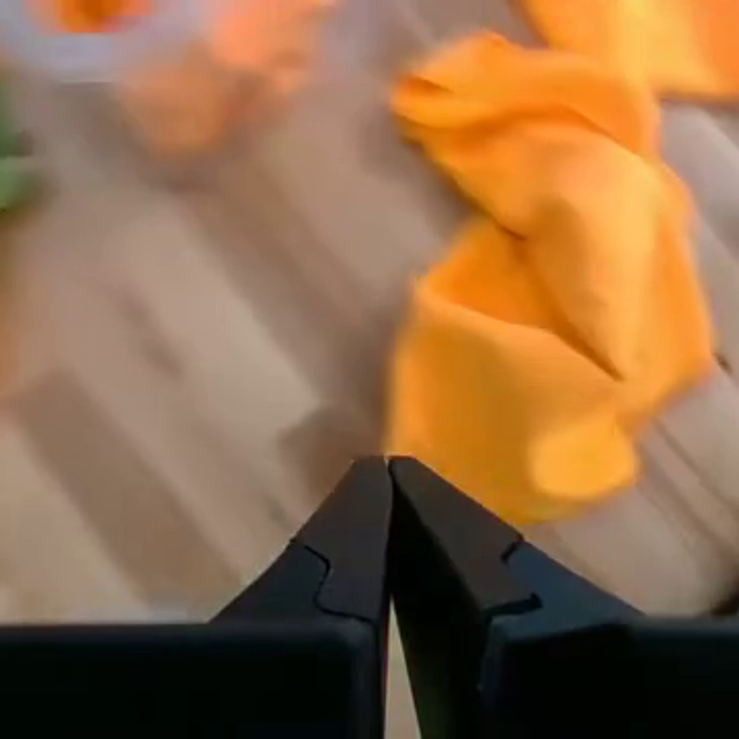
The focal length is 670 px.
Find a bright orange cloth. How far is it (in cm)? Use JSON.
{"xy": [553, 341], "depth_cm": 29.1}
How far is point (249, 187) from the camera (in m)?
0.36
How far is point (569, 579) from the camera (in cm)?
6.6
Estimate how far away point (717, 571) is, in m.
0.34
